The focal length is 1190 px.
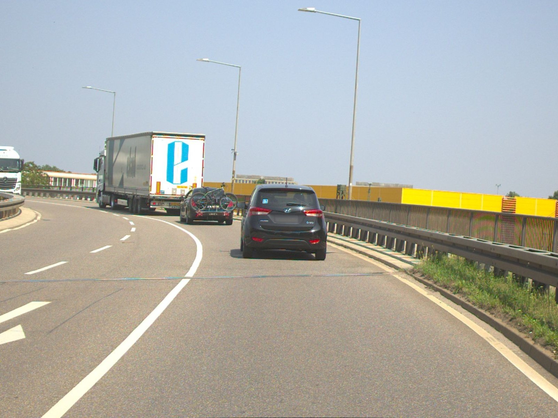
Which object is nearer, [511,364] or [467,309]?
[511,364]

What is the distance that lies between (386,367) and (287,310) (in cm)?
463

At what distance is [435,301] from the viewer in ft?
55.1

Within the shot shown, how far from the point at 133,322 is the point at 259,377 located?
13.0 ft

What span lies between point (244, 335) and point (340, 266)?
37.5ft

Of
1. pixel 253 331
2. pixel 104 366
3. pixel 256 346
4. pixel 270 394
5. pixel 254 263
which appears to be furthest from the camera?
pixel 254 263

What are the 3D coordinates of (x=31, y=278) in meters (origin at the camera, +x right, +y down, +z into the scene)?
(-3.97, 1.10, 19.21)

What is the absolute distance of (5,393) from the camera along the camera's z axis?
29.3 ft

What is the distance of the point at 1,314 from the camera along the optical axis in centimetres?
1402

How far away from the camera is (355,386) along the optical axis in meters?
9.34

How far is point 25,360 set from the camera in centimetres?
1051

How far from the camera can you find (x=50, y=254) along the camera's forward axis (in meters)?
24.9

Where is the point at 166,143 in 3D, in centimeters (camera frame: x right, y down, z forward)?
(-527, -304, 5597)

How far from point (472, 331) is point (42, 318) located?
487 cm

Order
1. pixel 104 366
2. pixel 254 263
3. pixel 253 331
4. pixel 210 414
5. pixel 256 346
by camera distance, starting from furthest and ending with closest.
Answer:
pixel 254 263 > pixel 253 331 > pixel 256 346 > pixel 104 366 > pixel 210 414

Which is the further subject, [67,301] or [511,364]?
[67,301]

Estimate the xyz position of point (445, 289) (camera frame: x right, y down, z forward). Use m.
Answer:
(2.51, 1.21, 17.99)

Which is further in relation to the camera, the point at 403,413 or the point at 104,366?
the point at 104,366

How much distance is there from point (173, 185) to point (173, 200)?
87 cm

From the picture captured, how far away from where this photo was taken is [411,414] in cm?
818

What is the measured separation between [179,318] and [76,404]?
5.58 metres

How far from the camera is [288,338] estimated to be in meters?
12.3

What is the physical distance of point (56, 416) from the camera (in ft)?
26.3
